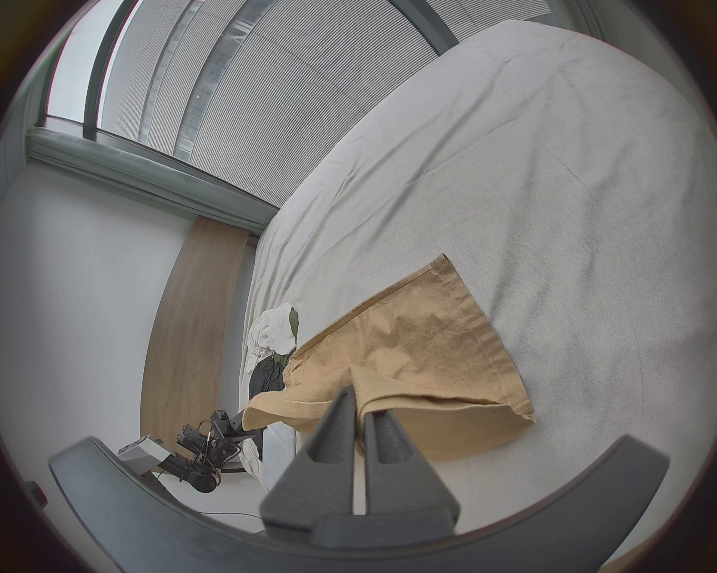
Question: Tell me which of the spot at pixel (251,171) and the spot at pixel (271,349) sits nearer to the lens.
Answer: The spot at pixel (271,349)

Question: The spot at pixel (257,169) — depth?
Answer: 100.1 cm

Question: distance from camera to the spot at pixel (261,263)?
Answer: 102.8 cm

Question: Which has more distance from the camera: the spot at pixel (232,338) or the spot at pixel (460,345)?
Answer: The spot at pixel (232,338)

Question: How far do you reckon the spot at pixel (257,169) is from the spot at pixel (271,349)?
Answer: 108.1 cm

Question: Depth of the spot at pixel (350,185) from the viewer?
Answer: 54.8 cm

